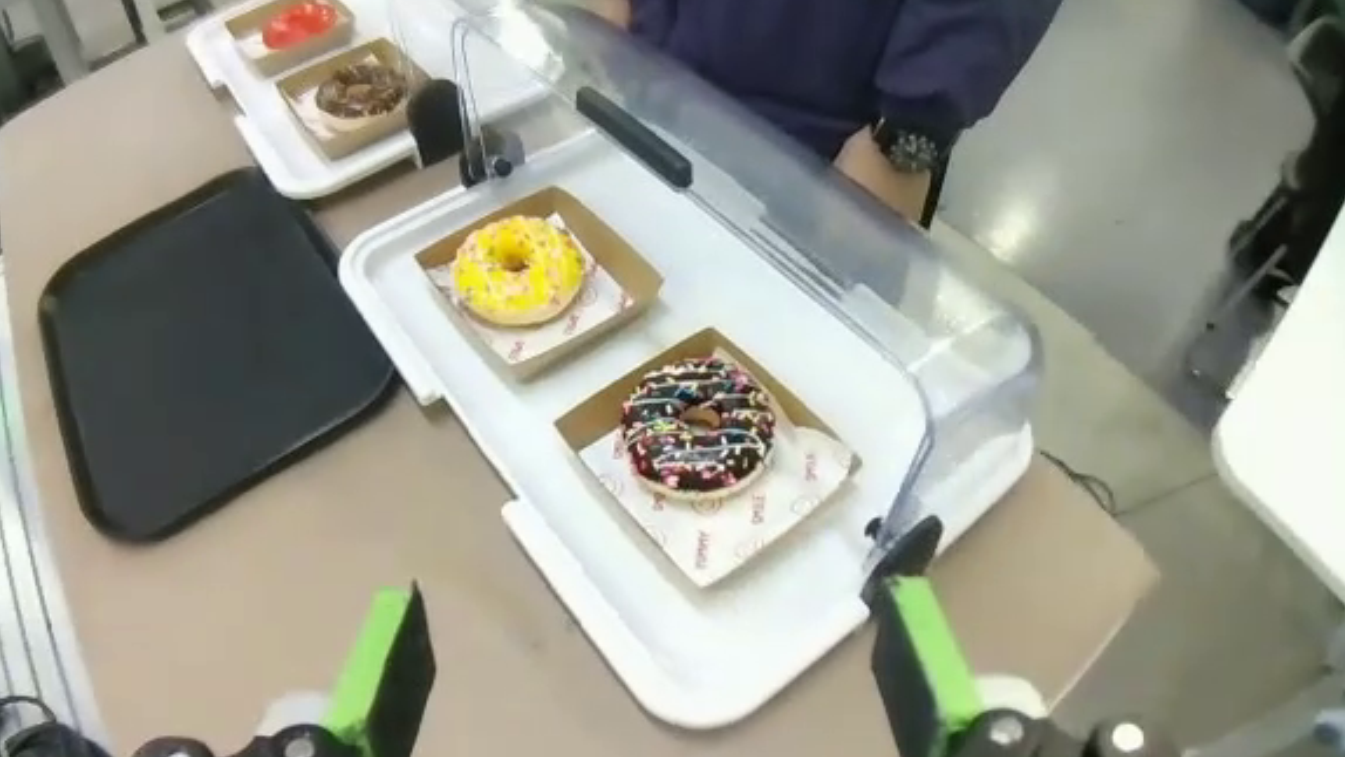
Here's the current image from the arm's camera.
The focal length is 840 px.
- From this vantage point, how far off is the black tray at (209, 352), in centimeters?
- I'd estimate 60.7 cm.
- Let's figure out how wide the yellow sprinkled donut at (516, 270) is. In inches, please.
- It's about 3.7 in across.
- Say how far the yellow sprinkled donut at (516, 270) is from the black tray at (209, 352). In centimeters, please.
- approx 25.2 cm
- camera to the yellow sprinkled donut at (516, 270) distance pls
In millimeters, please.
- Close to 621 mm.
